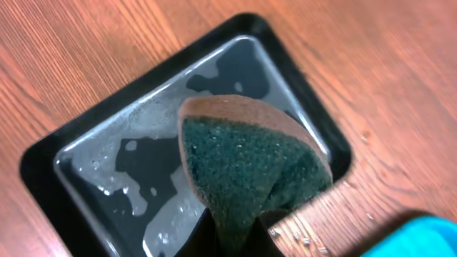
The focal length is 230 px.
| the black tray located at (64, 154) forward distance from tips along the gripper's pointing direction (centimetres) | 13.7 |
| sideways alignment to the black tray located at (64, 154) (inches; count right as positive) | -6.9 |
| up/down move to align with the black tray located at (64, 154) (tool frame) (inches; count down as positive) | 2.4 |
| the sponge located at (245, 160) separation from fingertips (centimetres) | 3.1 |
